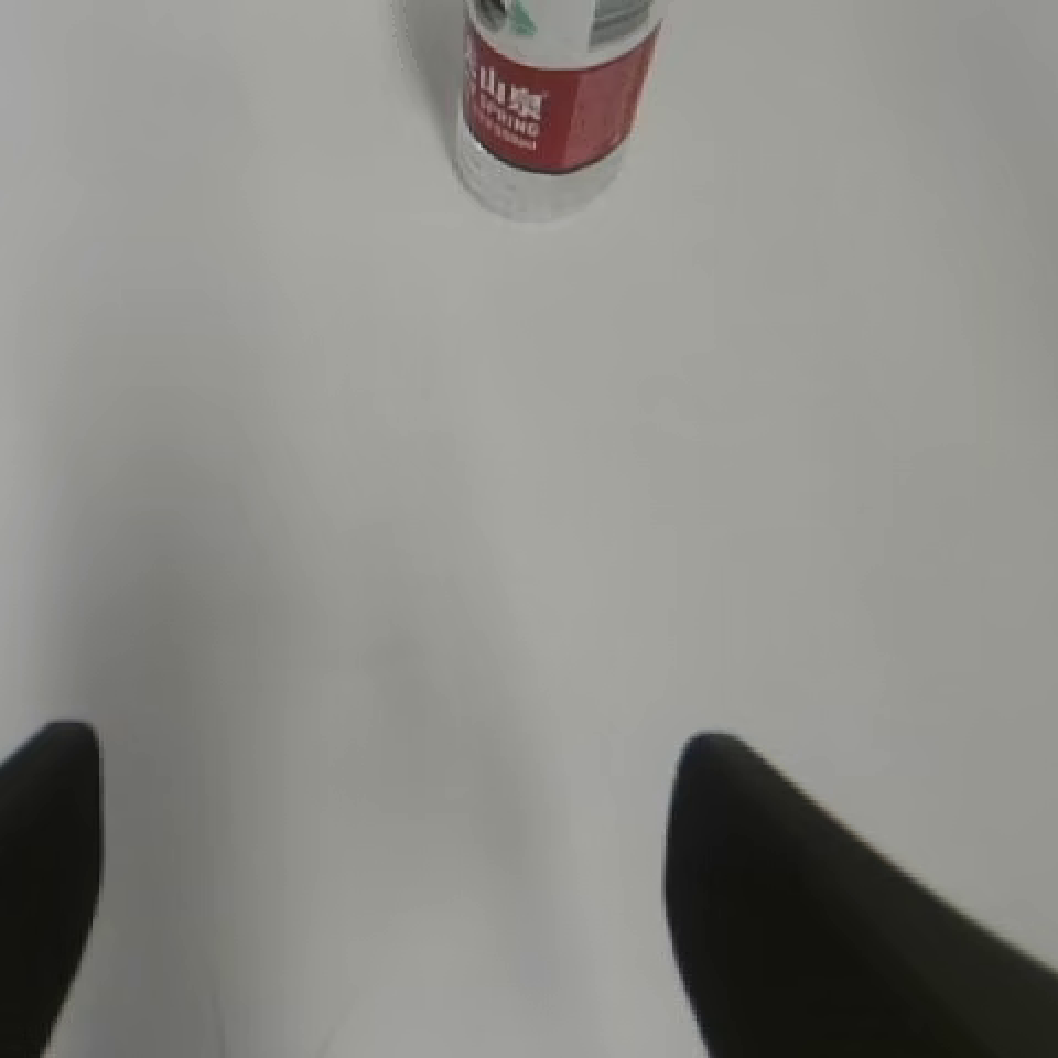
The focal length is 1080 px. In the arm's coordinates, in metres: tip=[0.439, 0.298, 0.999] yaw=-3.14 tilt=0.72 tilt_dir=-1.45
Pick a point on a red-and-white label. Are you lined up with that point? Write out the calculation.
Red-and-white label: pixel (543, 120)
Where the gripper would land if lowered vertically: (461, 862)
Error right in the picture ≈ 0.030 m
Error up in the picture ≈ 0.226 m
Picture right, in the arm's axes = (cos(yaw), sin(yaw)) = (cos(-3.14), sin(-3.14)) = (-1.000, -0.002)
Picture up, in the arm's axes = (-sin(yaw), cos(yaw)) = (0.002, -1.000)
Move = error right × picture right + error up × picture up = 0.030 × (-1.000, -0.002) + 0.226 × (0.002, -1.000) = (-0.030, -0.226) m
Target = tip + move = (0.439, 0.298) + (-0.030, -0.226) = (0.409, 0.072) m
Distance to move = √((-0.030)² + (-0.226)²) = 0.228 m
Lined up (within 0.02 m)? 0.228 ≥ 0.02, so no
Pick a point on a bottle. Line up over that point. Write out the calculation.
Bottle: pixel (554, 67)
Where the gripper would land if lowered vertically: (461, 862)
Error right in the picture ≈ 0.033 m
Error up in the picture ≈ 0.225 m
Picture right, in the arm's axes = (cos(yaw), sin(yaw)) = (cos(-3.14), sin(-3.14)) = (-1.000, -0.002)
Picture up, in the arm's axes = (-sin(yaw), cos(yaw)) = (0.002, -1.000)
Move = error right × picture right + error up × picture up = 0.033 × (-1.000, -0.002) + 0.225 × (0.002, -1.000) = (-0.033, -0.225) m
Target = tip + move = (0.439, 0.298) + (-0.033, -0.225) = (0.406, 0.073) m
Distance to move = √((-0.033)² + (-0.225)²) = 0.227 m
Lined up before the move (within 0.02 m)? 0.227 ≥ 0.02, so no
